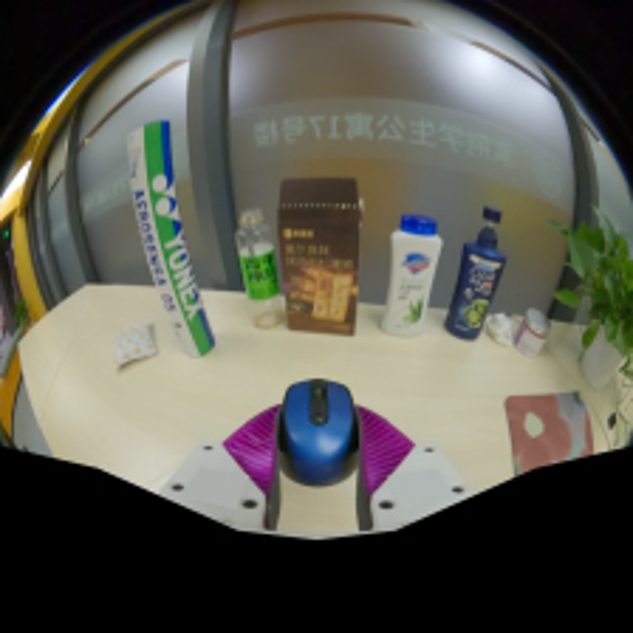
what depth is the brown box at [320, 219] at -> Its depth is about 0.319 meters.
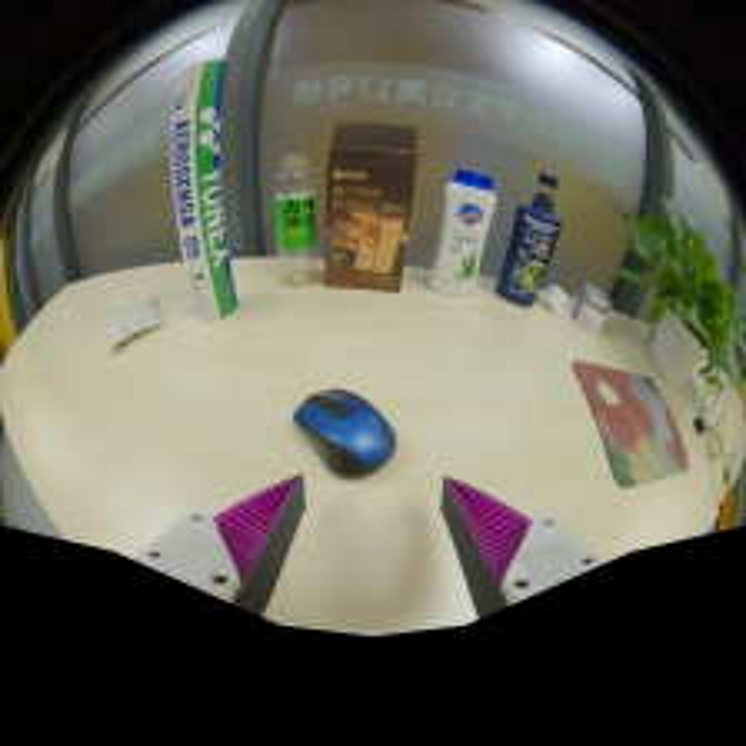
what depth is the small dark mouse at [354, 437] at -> Its depth is about 0.212 meters.
